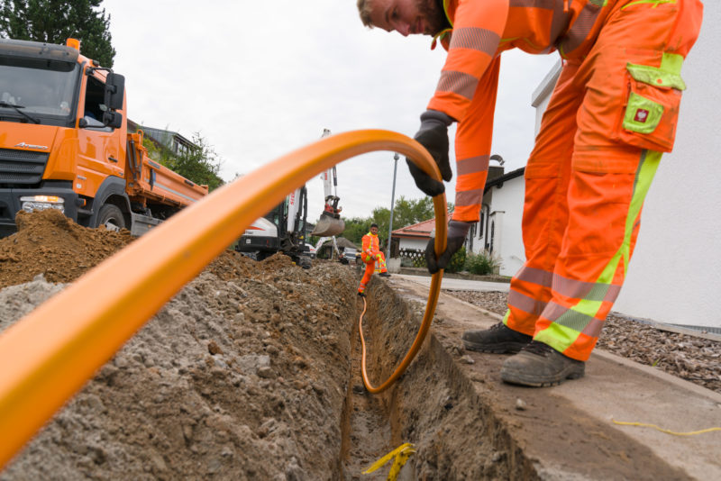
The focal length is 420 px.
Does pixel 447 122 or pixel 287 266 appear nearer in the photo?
pixel 447 122

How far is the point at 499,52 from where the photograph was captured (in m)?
1.98

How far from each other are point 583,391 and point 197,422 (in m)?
1.43

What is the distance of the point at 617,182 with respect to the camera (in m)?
1.60

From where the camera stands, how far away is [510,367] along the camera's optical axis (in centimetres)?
163

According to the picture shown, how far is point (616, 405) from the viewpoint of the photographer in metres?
1.48

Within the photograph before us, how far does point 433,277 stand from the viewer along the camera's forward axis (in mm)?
2217

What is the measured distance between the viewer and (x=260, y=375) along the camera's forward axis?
1914mm

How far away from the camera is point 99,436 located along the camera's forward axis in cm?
109

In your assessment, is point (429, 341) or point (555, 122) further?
point (429, 341)

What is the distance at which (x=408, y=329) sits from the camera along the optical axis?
3586 millimetres

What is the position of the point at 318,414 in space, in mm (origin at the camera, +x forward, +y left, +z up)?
(2041, 206, -856)

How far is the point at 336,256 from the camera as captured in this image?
94.7ft

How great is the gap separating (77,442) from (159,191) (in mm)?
7864

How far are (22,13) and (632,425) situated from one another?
22751mm

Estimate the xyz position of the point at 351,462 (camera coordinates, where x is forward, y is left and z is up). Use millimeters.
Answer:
(2430, 55, -1298)

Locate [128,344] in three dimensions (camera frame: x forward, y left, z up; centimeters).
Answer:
(159, 89, -40)

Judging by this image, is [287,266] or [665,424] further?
[287,266]

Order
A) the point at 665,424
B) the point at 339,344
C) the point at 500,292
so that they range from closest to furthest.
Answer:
the point at 665,424 < the point at 339,344 < the point at 500,292

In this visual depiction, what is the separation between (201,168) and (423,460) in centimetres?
2132

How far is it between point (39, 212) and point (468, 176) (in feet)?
14.1

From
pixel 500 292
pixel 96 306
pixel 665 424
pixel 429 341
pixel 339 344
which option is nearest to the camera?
pixel 96 306

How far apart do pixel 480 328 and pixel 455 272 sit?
13.2 meters
